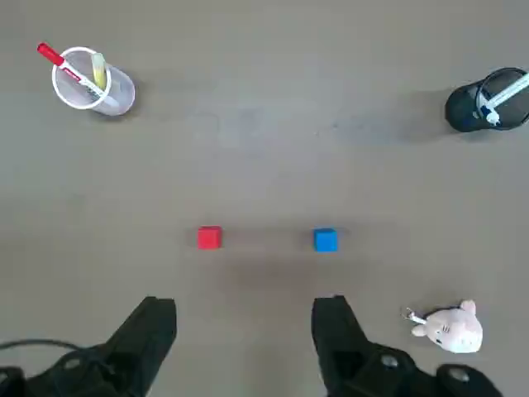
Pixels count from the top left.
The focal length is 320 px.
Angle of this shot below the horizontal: 84°
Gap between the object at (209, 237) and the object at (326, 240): 17 cm
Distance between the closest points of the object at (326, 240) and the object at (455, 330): 19 cm
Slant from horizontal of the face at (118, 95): 88°
